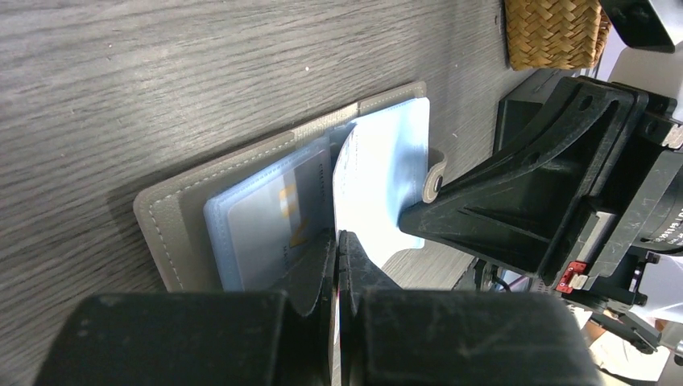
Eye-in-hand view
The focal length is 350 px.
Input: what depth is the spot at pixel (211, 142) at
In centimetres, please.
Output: From where the picture was taken, the spot at pixel (211, 142) is about 11.0 cm away.
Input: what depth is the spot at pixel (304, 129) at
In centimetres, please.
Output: From where the picture was taken, the spot at pixel (304, 129) is about 13.7 cm away.
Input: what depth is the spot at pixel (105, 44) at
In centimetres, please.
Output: From where the picture was taken, the spot at pixel (105, 44) is about 8.2 cm away.
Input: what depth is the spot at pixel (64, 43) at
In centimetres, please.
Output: From where the picture was taken, the spot at pixel (64, 43) is about 7.7 cm away.
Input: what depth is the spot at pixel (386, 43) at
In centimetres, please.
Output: From where the picture was taken, the spot at pixel (386, 43) is about 16.6 cm away.
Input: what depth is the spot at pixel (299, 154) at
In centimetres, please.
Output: From where the picture was taken, the spot at pixel (299, 154) is about 12.8 cm away.
